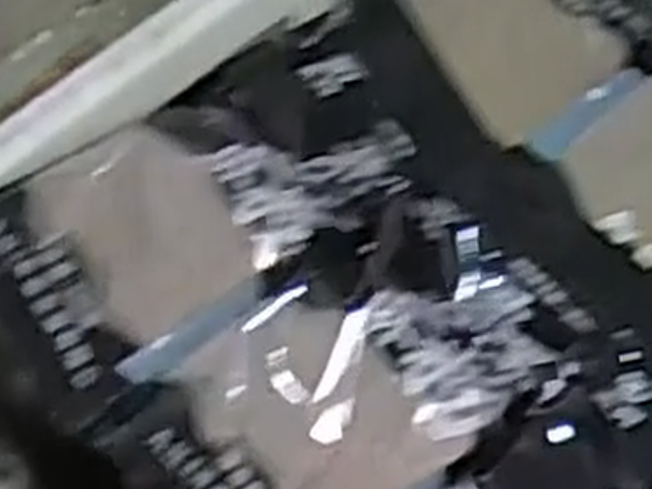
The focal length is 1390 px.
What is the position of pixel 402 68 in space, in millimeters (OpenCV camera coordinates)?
(35, -81, 647)

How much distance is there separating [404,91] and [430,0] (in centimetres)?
4.6

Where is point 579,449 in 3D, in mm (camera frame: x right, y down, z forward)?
(98, 79, 541)

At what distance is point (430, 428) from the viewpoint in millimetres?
509

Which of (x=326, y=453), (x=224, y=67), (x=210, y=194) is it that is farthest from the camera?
(x=224, y=67)

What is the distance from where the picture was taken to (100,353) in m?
0.51

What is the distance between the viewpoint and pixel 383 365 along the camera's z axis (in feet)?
1.69

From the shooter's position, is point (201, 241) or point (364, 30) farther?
point (364, 30)

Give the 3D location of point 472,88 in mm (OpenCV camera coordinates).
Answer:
(66, -71, 637)

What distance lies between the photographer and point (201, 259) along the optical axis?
0.54m

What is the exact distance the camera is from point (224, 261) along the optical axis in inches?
21.25

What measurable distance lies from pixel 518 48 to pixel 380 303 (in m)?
0.17

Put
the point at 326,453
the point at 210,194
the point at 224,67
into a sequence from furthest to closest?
the point at 224,67
the point at 210,194
the point at 326,453

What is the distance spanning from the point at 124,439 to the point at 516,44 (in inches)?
10.63

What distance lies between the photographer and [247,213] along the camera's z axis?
0.56 m

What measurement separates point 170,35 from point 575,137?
18.3 centimetres

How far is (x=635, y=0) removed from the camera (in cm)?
65.4

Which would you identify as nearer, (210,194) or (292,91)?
(210,194)

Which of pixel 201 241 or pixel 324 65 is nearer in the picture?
pixel 201 241

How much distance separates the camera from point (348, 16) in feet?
2.10

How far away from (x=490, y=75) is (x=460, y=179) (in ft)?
0.16

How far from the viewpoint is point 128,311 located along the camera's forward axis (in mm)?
526

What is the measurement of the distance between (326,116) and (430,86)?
0.05 meters
